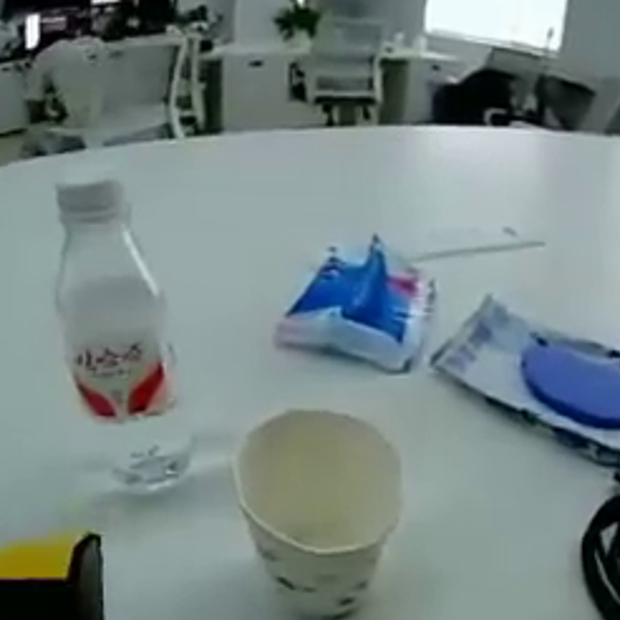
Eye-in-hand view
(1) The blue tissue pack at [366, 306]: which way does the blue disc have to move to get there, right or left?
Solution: left
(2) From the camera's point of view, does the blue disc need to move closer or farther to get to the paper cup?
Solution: closer
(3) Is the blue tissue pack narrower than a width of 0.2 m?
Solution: yes
